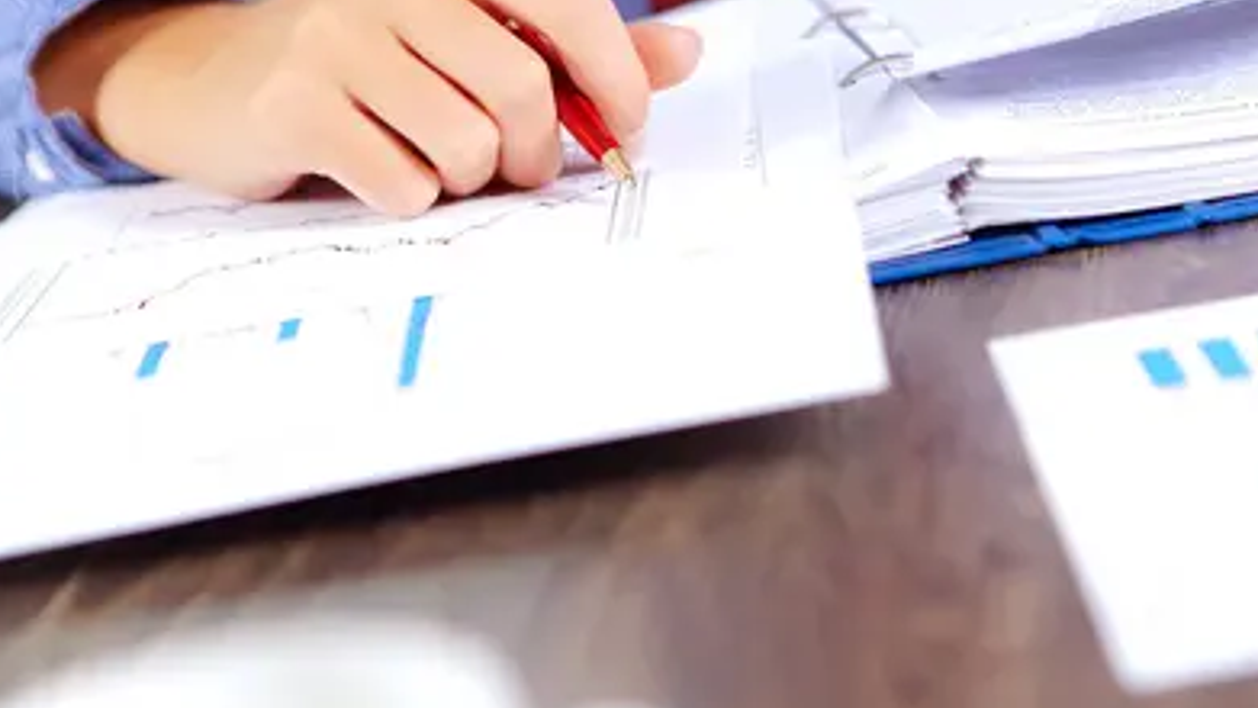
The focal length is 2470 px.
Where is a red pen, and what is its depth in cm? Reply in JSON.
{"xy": [577, 107], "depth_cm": 70.5}
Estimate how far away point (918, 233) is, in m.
0.648
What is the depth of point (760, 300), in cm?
59.1
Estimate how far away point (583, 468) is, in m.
0.568
